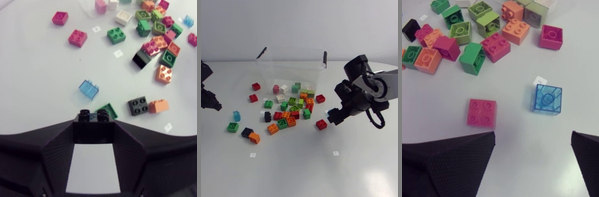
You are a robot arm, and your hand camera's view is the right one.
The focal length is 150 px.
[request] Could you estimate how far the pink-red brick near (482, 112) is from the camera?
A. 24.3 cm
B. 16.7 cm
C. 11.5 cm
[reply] B
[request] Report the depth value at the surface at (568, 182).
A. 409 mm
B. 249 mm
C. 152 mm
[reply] C
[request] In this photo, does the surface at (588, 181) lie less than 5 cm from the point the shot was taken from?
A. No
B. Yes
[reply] A
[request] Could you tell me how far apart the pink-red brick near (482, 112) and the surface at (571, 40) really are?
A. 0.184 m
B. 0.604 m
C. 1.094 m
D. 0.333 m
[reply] A
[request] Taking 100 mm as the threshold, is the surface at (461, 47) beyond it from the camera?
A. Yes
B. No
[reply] A
